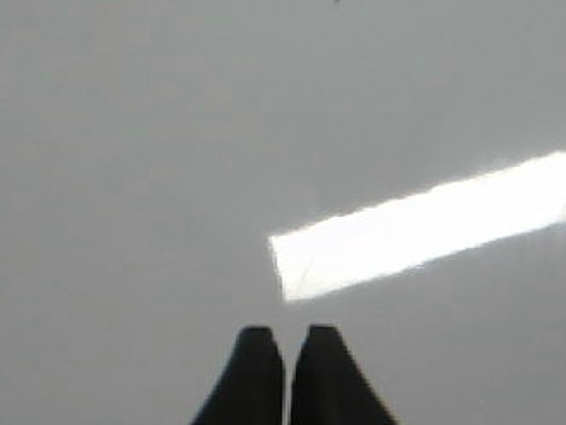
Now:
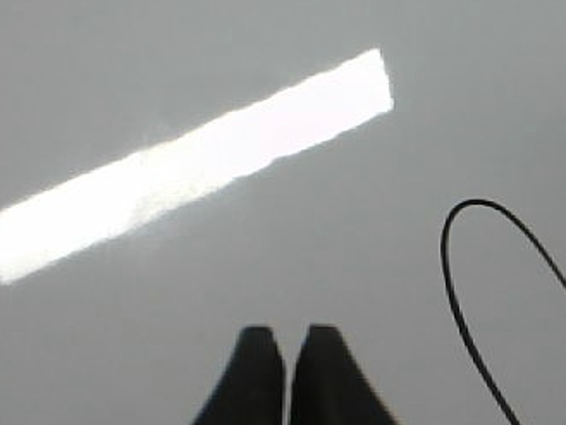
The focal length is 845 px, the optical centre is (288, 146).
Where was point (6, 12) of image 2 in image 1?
[434, 72]
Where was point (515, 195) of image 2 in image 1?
out of view
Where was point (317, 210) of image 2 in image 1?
out of view
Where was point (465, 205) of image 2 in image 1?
out of view
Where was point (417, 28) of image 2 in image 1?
out of view
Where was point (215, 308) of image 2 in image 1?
out of view
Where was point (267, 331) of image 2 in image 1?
on the gripper
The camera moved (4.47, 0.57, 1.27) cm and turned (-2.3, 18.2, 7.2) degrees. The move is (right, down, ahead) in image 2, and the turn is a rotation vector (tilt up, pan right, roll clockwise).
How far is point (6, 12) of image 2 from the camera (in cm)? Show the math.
Same point in image 1: (434, 72)
Lens distortion: small
With the camera's turn undone = (434, 72) rotated by (2.3, -18.2, -7.2) degrees = (151, 37)
Disparity in x = 151 - 6 = 145 px
Pixels from centre = 151 - 288 = -137 px
Depth = (focal length * move right - pixels from centre * move ahead) / disparity = (845 * 4.47 - (-137) * 1.27) / 145 = (3777.15 - (-173.99)) / 145 = 3951.14 / 145 = 27.2 cm
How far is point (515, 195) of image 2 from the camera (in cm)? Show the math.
Same point in image 1: out of view, so can't triangulate
Depth ≈ 28.1 cm
